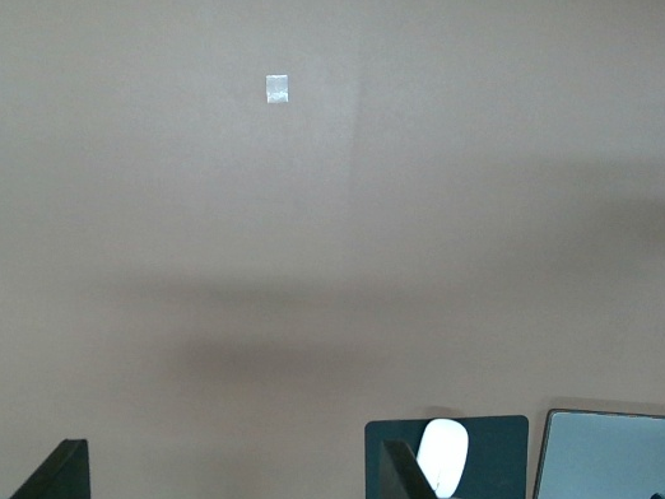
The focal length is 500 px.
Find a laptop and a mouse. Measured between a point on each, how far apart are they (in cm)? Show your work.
Laptop: pixel (603, 476), depth ≈ 62.2 cm
Mouse: pixel (445, 441), depth ≈ 61.3 cm
Gap across the image ≈ 21.1 cm
Depth gap = 62.2 - 61.3 = 0.9 cm
Total distance = √(gap across the image² + depth gap²) = √(21.1² + 0.9²) = 21.1 cm
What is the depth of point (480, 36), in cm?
53.6
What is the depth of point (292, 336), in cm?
60.6
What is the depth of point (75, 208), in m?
0.59
